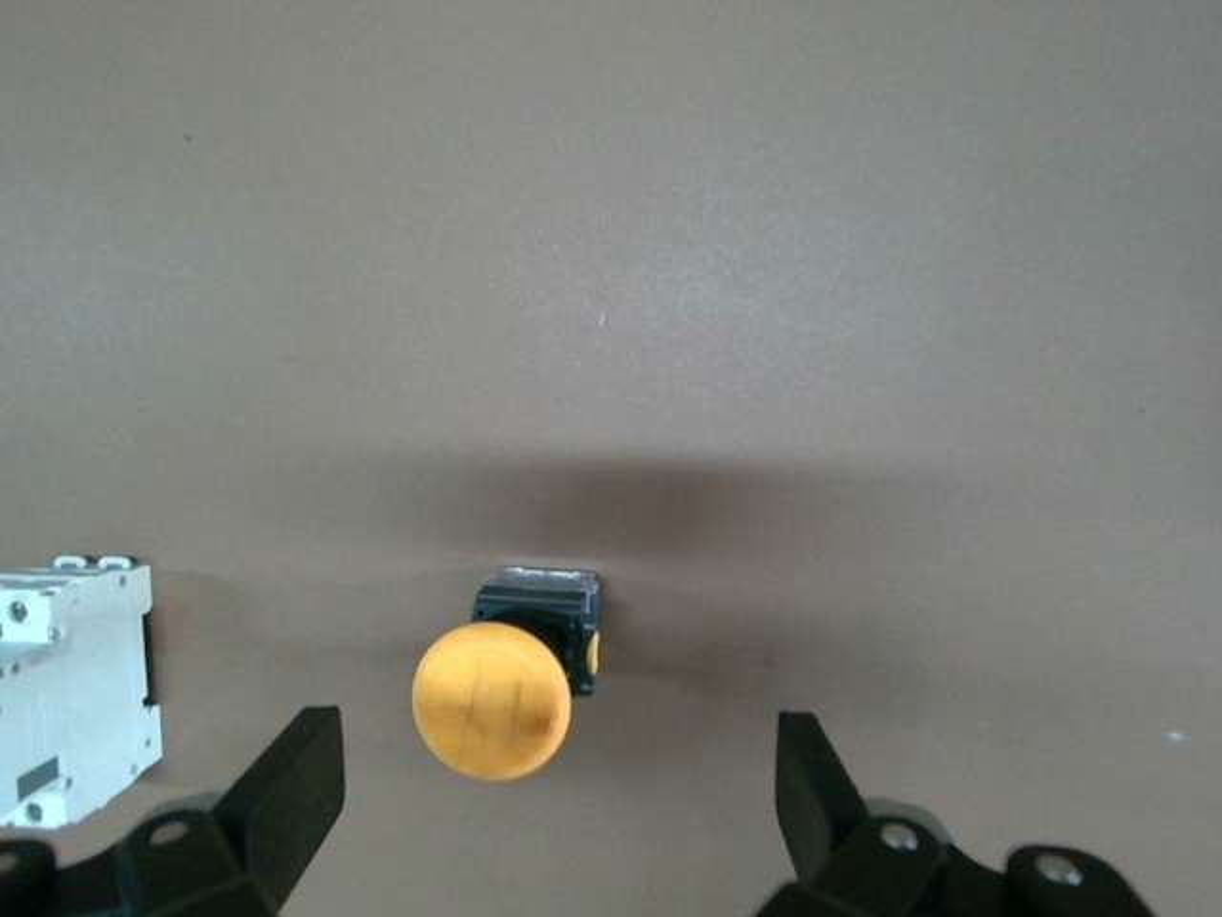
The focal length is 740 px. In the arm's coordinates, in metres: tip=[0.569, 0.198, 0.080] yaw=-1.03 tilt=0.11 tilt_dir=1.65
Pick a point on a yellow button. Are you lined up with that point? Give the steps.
Yellow button: pixel (489, 688)
Going straight down, the gripper lands at: (576, 706)
Error right in the picture ~ -0.020 m
Error up in the picture ~ 0.006 m
Picture right, in the arm's axes = (cos(yaw), sin(yaw)) = (cos(-1.03), sin(-1.03)) = (0.515, -0.857)
Picture up, in the arm's axes = (-sin(yaw), cos(yaw)) = (0.857, 0.515)
Move = error right * picture right + error up * picture up = -0.020 * (0.515, -0.857) + 0.006 * (0.857, 0.515) = (-0.005, 0.020) m
Goal = tip + move = (0.569, 0.198) + (-0.005, 0.020) = (0.564, 0.218) m
Distance to move = sqrt((-0.005)**2 + 0.020**2) = 0.021 m
Lined up (within 0.02 m)? 0.021 >= 0.02, so no
